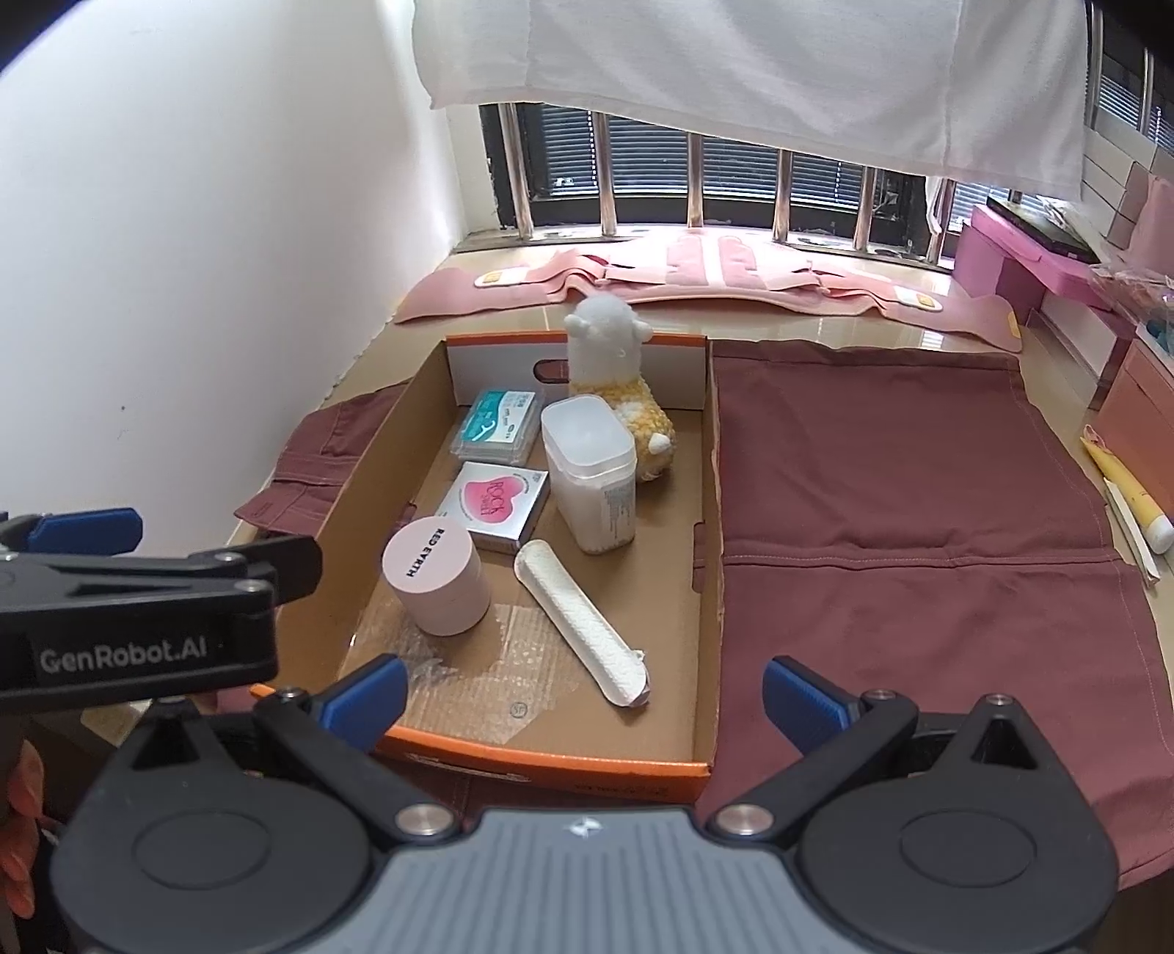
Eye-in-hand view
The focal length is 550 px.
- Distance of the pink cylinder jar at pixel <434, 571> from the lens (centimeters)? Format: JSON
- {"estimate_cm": 29.8}
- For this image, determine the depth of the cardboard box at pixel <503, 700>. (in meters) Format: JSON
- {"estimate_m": 0.299}
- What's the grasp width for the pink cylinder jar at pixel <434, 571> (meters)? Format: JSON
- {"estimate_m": 0.051}
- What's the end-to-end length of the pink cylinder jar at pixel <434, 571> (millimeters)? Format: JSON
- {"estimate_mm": 72}
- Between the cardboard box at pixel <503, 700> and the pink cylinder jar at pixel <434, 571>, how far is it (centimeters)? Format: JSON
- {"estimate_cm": 8.3}
